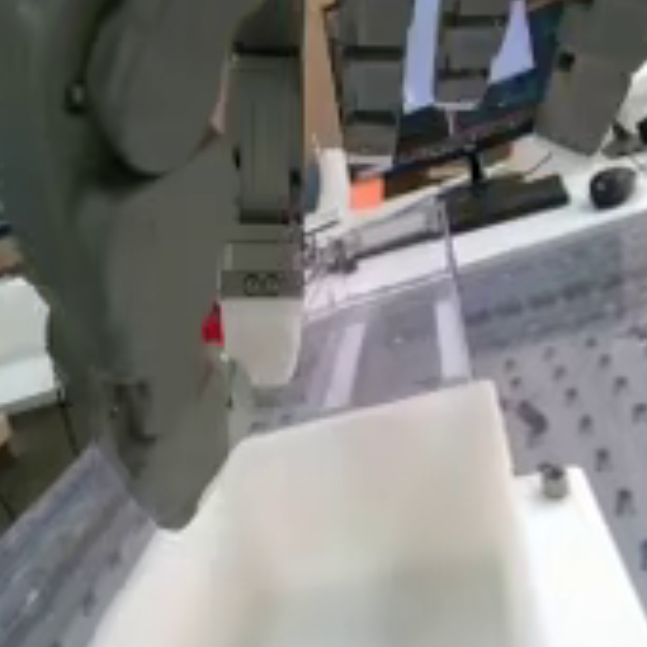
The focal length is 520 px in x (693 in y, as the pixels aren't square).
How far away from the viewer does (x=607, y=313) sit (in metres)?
0.32

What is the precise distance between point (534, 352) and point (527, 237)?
49.6 centimetres

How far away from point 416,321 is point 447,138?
2.538 ft

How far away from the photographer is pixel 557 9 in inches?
38.32

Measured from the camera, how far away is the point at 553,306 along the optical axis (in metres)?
0.36

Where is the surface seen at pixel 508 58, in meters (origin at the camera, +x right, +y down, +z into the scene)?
(0.373, -0.403, 1.016)

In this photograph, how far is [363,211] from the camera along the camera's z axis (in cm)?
111.9

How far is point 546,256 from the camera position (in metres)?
0.46

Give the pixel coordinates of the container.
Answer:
[378, 477]

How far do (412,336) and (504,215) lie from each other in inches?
23.03

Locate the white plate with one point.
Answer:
(584, 591)

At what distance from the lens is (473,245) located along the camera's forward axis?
2.679 ft

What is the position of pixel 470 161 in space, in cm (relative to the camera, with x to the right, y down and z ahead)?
(32.2, -26.8, 112.1)

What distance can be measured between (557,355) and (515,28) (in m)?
0.88

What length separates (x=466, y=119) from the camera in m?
1.06

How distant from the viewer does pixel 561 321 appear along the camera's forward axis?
0.33 meters

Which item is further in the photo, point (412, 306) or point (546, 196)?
point (546, 196)
